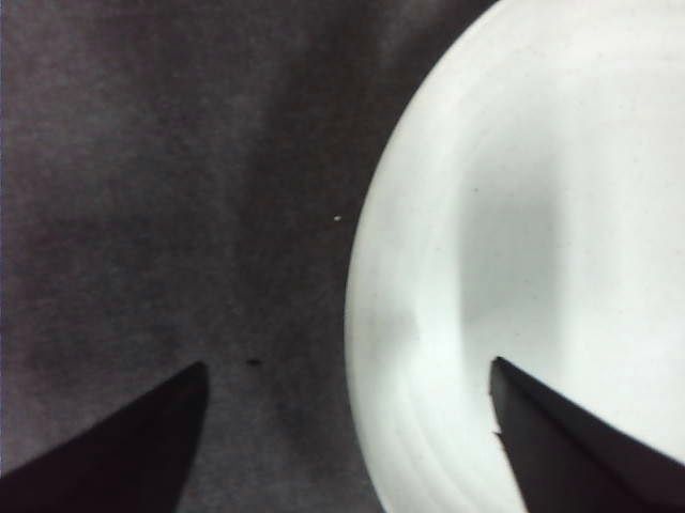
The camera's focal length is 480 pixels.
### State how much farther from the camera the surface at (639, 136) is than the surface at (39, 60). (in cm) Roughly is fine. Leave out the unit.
2

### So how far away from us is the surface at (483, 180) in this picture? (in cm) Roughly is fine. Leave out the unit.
14

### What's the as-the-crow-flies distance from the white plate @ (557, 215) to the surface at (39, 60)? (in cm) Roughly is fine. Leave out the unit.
15

